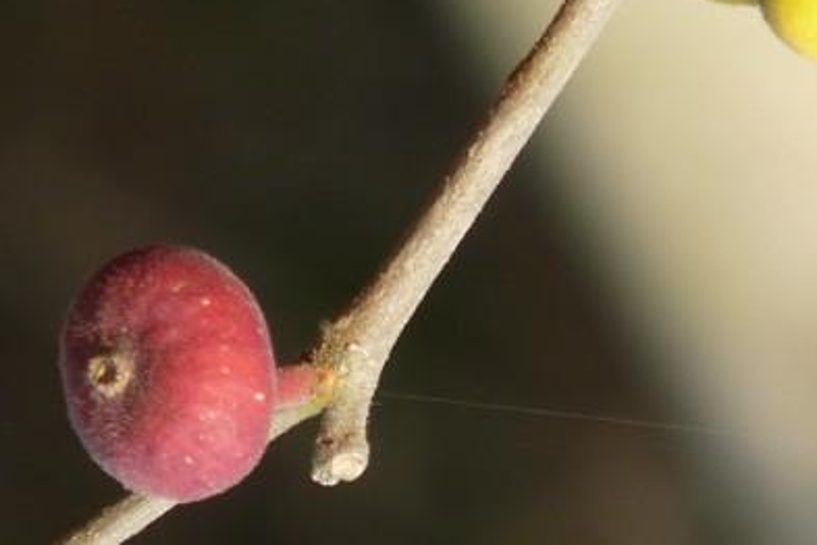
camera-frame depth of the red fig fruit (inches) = 4.6
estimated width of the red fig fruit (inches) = 0.5
